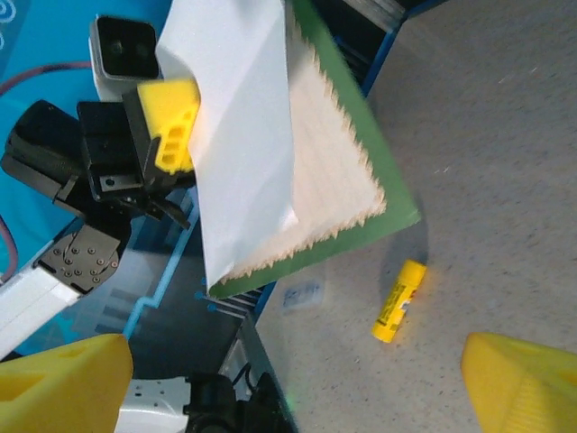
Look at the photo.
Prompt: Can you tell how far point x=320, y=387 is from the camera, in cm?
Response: 48.7 centimetres

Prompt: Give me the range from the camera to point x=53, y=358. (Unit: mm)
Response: 76 millimetres

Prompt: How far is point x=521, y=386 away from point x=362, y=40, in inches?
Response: 32.7 inches

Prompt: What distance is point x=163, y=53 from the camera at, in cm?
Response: 22.3 centimetres

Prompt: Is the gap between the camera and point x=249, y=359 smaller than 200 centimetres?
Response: Yes

